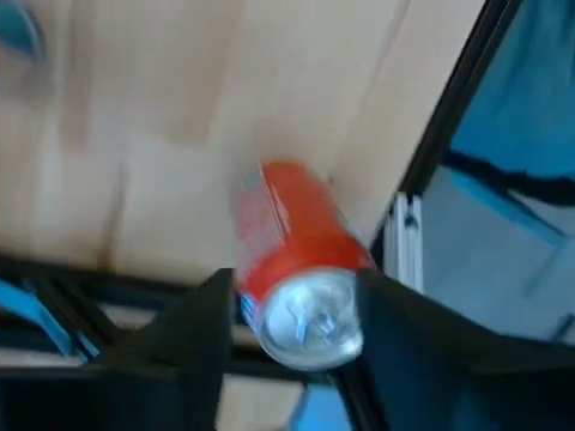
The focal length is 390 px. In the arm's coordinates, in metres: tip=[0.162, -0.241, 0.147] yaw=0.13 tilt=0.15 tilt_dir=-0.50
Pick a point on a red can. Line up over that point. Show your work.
Red can: at (298, 278)
Going straight down, the gripper lands at: (248, 145)
Gap right in the picture ≈ 0.009 m
Gap up in the picture ≈ -0.023 m
Picture right, in the arm's axes = (cos(yaw), sin(yaw)) = (cos(0.13), sin(0.13)) = (0.992, 0.130)
Picture up, in the arm's axes = (-sin(yaw), cos(yaw)) = (-0.130, 0.992)
Move = gap right · picture right + gap up · picture up = 0.009 · (0.992, 0.130) + (-0.023) · (-0.130, 0.992) = (0.012, -0.022) m
New position = tip + move = (0.162, -0.241) + (0.012, -0.022) = (0.174, -0.263) m
Length of the move = √(0.012² + (-0.022)²) = 0.025 m
Lined up to begin with (within 0.02 m)? 0.025 ≥ 0.02, so no
